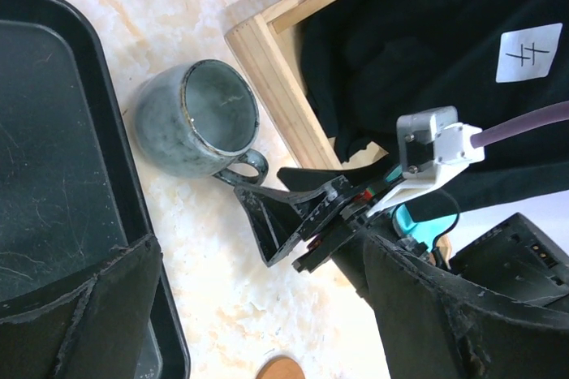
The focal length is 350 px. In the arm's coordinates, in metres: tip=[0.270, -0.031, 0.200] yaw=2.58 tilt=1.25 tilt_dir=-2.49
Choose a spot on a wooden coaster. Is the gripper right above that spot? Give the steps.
Wooden coaster: pixel (279, 369)
Where the gripper would land: (90, 255)
Gap right in the image: about 0.220 m
Gap up in the image: about -0.120 m
Image right, in the arm's axes = (cos(yaw), sin(yaw)) = (cos(2.58), sin(2.58)) = (-0.846, 0.533)
Image up, in the arm's axes = (-sin(yaw), cos(yaw)) = (-0.533, -0.846)
Move = gap right * image right + gap up * image up = 0.220 * (-0.846, 0.533) + (-0.120) * (-0.533, -0.846) = (-0.122, 0.219) m
Target = tip + move = (0.270, -0.031) + (-0.122, 0.219) = (0.148, 0.188) m
Length of the move = sqrt((-0.122)^2 + 0.219^2) = 0.251 m
Lined up (within 0.02 m)? 0.251 >= 0.02, so no
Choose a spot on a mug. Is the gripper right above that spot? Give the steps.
Mug: pixel (174, 113)
Where the gripper would land: (90, 255)
Gap right in the image: about 0.019 m
Gap up in the image: about 0.101 m
Image right, in the arm's axes = (cos(yaw), sin(yaw)) = (cos(2.58), sin(2.58)) = (-0.846, 0.533)
Image up, in the arm's axes = (-sin(yaw), cos(yaw)) = (-0.533, -0.846)
Move = gap right * image right + gap up * image up = 0.019 * (-0.846, 0.533) + 0.101 * (-0.533, -0.846) = (-0.070, -0.075) m
Target = tip + move = (0.270, -0.031) + (-0.070, -0.075) = (0.200, -0.106) m
Length of the move = sqrt((-0.070)^2 + (-0.075)^2) = 0.103 m
Lined up (within 0.02 m)? 0.103 >= 0.02, so no
